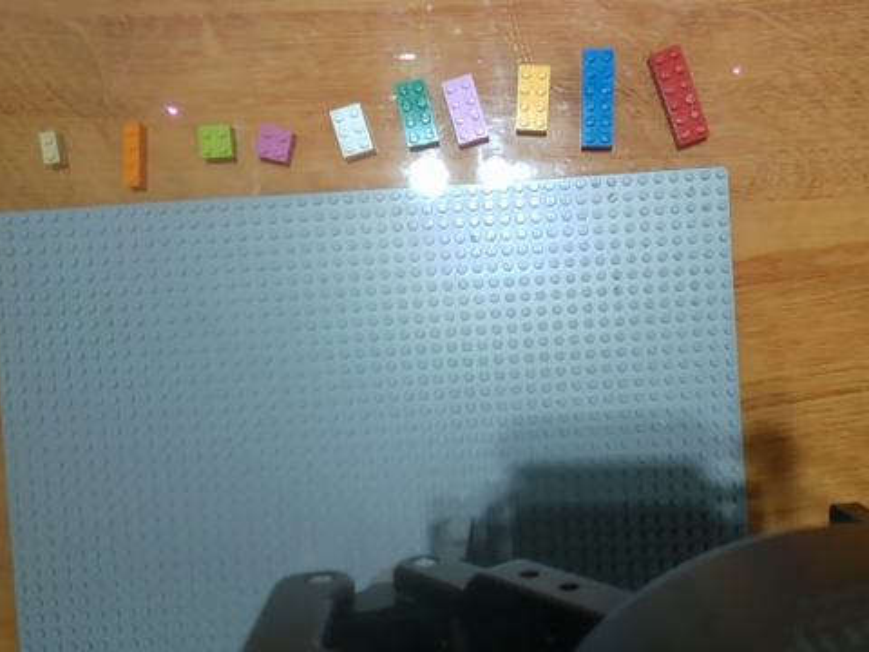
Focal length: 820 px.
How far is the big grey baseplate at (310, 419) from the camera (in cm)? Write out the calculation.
Physical span ≈ 38.4 cm
Edges: (4, 439), (739, 392)
Span in pixels = sqrt((739 - 4)^2 + (439 - 392)^2) = 737 px
Distance = focal length * physical span / span in pixels = 820 * 38.4 / 737 = 42.7 cm
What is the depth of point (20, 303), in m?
0.428
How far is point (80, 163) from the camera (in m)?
0.427
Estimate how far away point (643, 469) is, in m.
0.426
